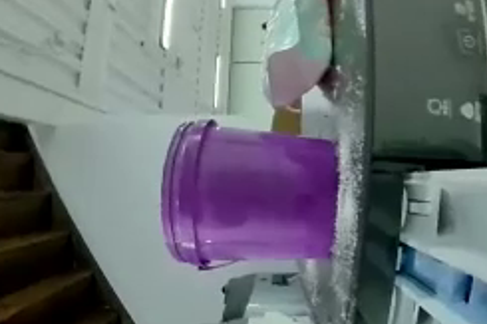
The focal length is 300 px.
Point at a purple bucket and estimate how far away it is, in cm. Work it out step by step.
Pixel: (243, 195)
Opposite edges: (249, 132), (249, 259)
Apparent size = 259 − 132 = 127 px
Physical size ≈ 13.0 cm
Depth = focal length × physical size ÷ apparent size = 300 × 13.0 ÷ 127 = 30.7 cm
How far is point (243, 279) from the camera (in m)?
1.329
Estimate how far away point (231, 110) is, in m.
5.737
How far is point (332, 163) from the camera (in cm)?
28.5
